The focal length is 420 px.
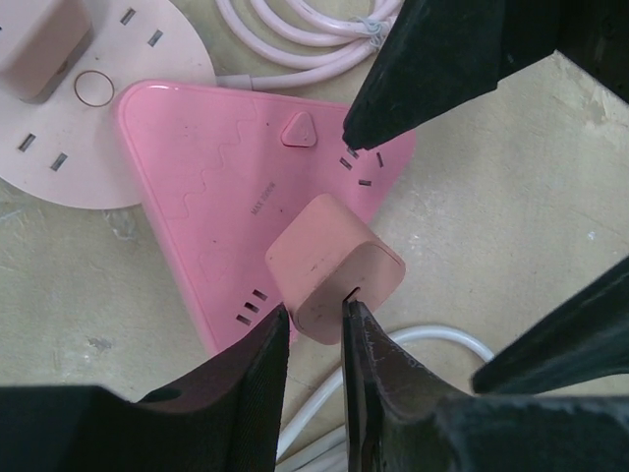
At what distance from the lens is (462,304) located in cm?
24.1

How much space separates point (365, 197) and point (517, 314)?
128 millimetres

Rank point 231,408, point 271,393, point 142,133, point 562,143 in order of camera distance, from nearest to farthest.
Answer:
1. point 231,408
2. point 271,393
3. point 142,133
4. point 562,143

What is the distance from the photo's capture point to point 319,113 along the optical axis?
0.184 m

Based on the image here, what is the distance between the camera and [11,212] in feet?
0.679

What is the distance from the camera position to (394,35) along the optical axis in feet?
0.409

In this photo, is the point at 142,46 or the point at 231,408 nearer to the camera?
the point at 231,408

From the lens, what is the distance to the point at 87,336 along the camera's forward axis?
0.210 meters

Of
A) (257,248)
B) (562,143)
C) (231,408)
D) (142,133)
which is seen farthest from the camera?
(562,143)

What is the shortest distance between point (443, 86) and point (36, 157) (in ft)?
0.532

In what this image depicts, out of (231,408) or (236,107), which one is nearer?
(231,408)

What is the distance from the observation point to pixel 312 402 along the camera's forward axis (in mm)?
216

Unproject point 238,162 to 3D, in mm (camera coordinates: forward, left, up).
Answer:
(172, 30, 29)

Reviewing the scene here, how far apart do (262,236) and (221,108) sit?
0.175 ft

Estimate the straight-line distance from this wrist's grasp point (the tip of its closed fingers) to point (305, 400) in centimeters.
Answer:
9.8

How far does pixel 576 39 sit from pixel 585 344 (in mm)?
106

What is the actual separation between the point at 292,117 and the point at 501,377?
0.431ft

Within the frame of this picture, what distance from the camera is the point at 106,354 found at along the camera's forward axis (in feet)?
0.692

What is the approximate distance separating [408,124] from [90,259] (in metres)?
0.164

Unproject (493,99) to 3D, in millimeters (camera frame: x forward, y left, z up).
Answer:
(249, -109, 83)

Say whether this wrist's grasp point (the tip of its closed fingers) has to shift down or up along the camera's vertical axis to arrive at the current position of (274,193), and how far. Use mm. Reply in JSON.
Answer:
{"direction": "up", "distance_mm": 43}

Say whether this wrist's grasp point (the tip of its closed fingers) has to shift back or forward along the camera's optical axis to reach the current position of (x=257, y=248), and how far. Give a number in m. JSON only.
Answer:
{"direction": "forward", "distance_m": 0.032}

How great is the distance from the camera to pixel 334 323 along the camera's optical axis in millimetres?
148

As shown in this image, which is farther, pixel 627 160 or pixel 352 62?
pixel 627 160

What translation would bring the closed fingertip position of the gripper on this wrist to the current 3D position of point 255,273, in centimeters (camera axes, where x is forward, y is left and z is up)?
(3.3, 2.7, 0.9)

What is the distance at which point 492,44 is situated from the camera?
0.128 m

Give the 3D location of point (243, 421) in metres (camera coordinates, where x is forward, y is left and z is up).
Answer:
(0.071, 0.012, -0.031)
